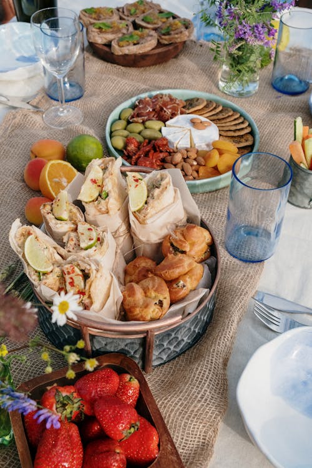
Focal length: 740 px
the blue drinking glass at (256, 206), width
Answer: Around 7.9 cm
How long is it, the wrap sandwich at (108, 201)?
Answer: Around 13.4 cm
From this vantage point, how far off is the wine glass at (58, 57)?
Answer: Around 118.1 cm
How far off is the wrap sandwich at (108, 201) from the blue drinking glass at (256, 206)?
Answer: Around 21.4 cm
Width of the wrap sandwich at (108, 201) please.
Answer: Around 5.7 cm
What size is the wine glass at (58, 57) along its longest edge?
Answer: Around 19.7 cm
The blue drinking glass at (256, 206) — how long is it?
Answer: Around 15.5 cm
